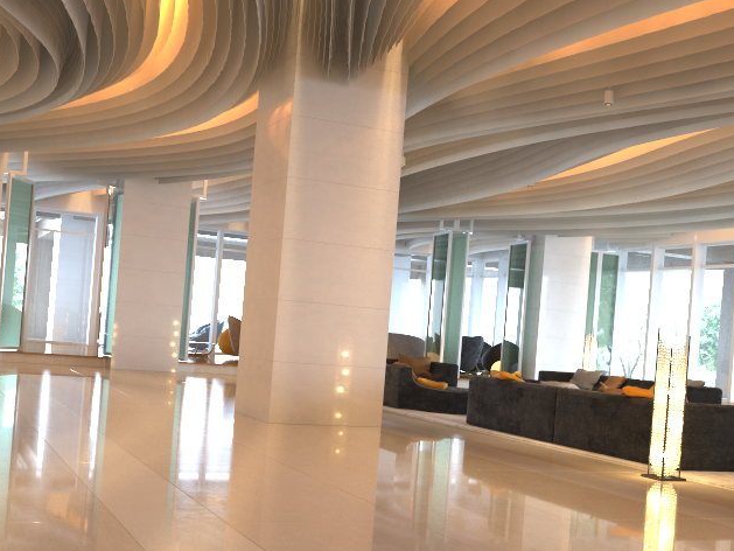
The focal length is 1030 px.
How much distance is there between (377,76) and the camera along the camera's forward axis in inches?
432

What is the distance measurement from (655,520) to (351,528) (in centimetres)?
200

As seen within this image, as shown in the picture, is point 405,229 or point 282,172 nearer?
point 282,172

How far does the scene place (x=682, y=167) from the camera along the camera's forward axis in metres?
15.0

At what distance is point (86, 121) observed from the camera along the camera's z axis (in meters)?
15.4

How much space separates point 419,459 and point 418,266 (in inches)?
874

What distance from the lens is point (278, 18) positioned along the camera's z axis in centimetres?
1047

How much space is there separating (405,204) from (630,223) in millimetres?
4438

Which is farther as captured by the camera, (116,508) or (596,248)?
(596,248)

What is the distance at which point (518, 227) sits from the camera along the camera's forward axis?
22.3 metres

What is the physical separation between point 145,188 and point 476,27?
1143cm

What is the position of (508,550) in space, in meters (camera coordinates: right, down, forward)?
(0.66, 1.28, 4.74)

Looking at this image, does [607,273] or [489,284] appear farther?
[489,284]

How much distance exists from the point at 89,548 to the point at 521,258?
19.9 metres

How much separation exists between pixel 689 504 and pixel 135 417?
547 cm

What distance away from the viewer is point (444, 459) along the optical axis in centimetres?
831

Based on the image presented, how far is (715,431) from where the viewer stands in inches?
344

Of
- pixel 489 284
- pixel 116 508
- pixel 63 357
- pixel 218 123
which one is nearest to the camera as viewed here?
pixel 116 508

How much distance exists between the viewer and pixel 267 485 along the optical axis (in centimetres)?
624

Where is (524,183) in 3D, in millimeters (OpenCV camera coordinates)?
(2485, -1438, 16344)

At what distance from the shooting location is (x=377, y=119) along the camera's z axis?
11.0 metres

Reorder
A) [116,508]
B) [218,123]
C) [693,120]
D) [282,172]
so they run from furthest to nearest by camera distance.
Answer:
1. [218,123]
2. [693,120]
3. [282,172]
4. [116,508]

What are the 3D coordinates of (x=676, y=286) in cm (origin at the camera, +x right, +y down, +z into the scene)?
(687, 25, 2278)
